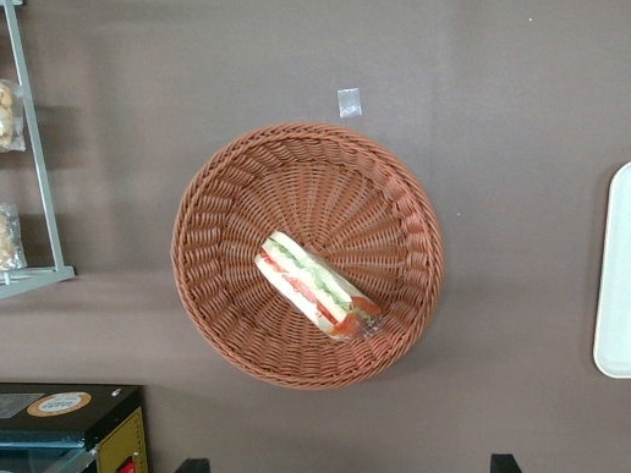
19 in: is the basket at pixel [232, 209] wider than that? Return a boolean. False
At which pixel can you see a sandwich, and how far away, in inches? [314, 286], 18.7 in
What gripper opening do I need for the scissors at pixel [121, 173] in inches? Not in the image.
